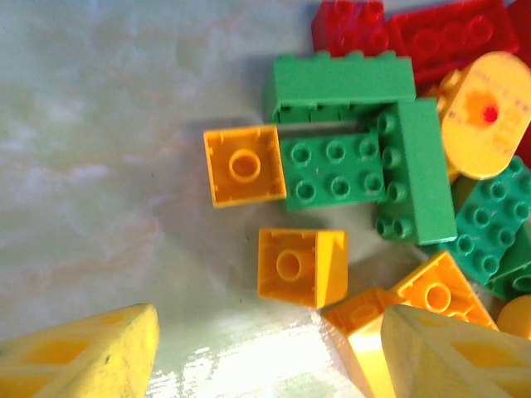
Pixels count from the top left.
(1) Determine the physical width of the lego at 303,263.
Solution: 0.041m
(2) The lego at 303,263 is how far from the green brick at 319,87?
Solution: 0.075m
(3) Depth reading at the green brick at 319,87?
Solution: 0.137m
